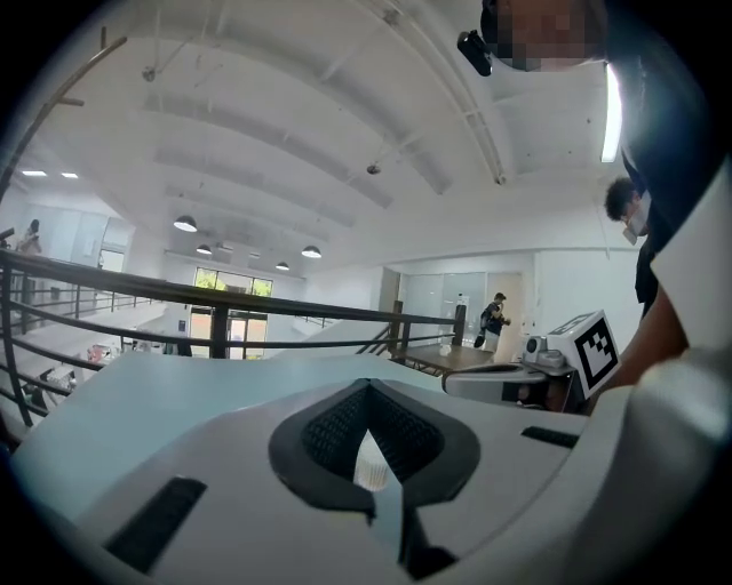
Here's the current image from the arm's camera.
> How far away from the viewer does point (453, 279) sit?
I'd say 459.3 cm.
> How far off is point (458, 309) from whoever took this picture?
Approximately 268.7 cm.
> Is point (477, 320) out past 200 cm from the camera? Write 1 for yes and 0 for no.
1
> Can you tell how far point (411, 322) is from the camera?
The camera is 159.2 cm from point (411, 322).
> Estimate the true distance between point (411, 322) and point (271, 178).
438.3 cm or so.
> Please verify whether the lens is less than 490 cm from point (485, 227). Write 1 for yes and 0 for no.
1
